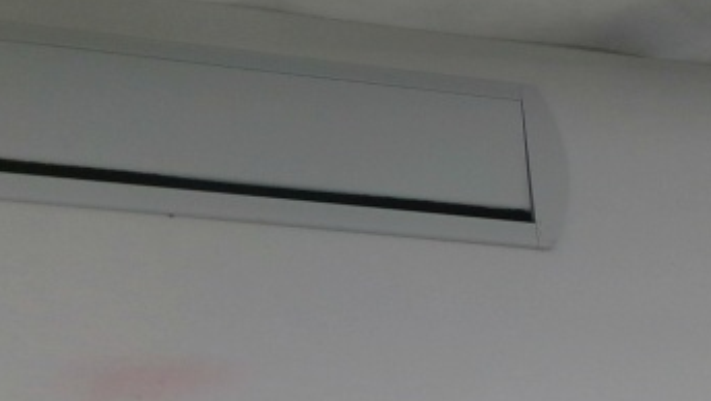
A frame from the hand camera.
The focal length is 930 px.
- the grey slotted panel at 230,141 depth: 49.0 cm
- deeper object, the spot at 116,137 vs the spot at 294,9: the spot at 294,9
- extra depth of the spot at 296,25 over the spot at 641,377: 13.0 cm
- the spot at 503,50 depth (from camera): 55.9 cm
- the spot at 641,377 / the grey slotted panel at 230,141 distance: 23.5 cm
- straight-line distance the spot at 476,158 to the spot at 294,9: 14.7 cm
